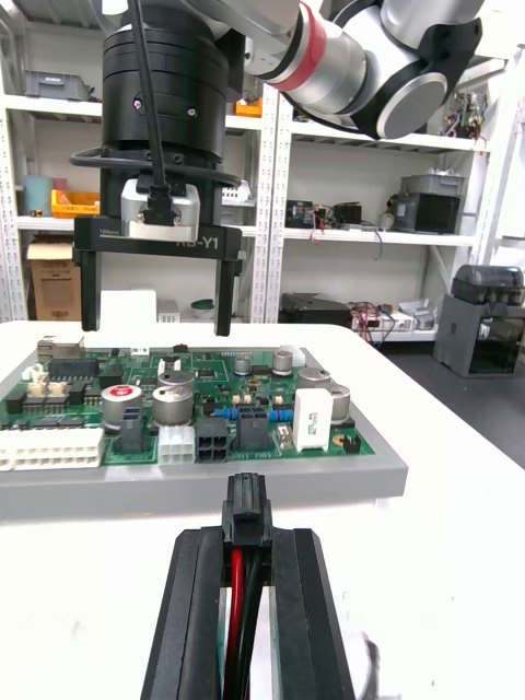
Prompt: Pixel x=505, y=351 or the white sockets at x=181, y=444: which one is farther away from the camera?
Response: Pixel x=505, y=351 is deeper.

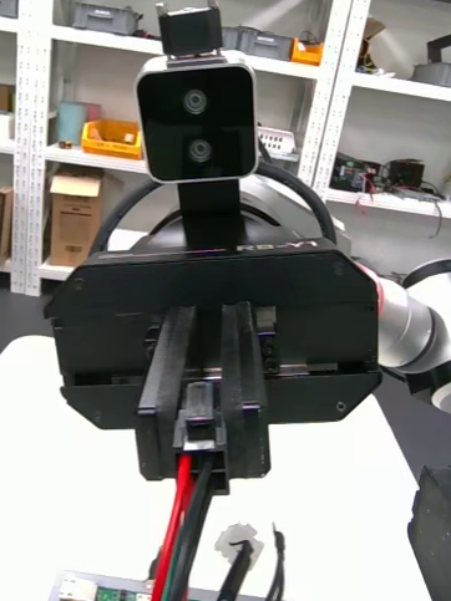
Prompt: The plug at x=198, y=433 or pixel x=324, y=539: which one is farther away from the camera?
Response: Pixel x=324, y=539 is deeper.

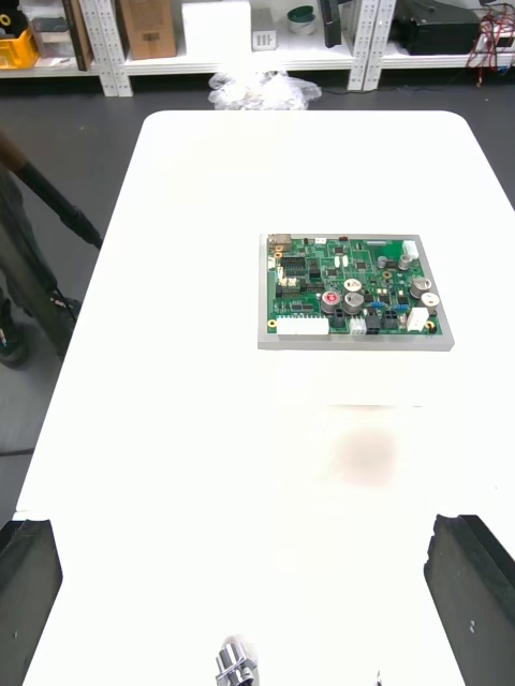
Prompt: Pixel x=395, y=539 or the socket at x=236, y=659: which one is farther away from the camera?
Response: Pixel x=395, y=539 is deeper.

